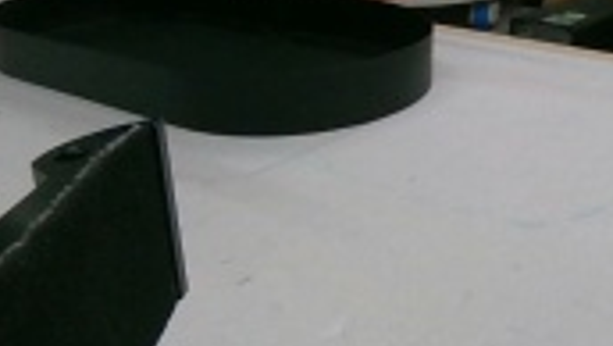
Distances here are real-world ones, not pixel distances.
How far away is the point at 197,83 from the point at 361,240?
0.438 ft

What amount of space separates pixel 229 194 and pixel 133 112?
0.369ft

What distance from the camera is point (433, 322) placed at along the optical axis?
221 millimetres

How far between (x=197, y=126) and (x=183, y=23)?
0.208m

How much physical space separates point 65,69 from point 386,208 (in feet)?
0.716

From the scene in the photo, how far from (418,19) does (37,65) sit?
207 mm

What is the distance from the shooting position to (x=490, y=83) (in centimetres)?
40.7

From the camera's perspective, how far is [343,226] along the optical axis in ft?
0.909

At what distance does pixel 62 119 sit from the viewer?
0.405 meters

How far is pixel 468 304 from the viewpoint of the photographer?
226mm

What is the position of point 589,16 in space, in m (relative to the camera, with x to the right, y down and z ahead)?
(0.631, -0.350, 1.637)

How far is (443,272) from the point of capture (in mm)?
243

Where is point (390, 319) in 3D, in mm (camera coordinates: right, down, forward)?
(25, 42, 225)

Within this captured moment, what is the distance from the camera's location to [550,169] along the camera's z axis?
303mm

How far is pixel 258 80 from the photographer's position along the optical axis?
1.158 feet

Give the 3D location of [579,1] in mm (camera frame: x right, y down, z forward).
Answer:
(655, -412, 1766)

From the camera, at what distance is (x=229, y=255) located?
10.57 inches

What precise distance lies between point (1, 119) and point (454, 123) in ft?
0.725
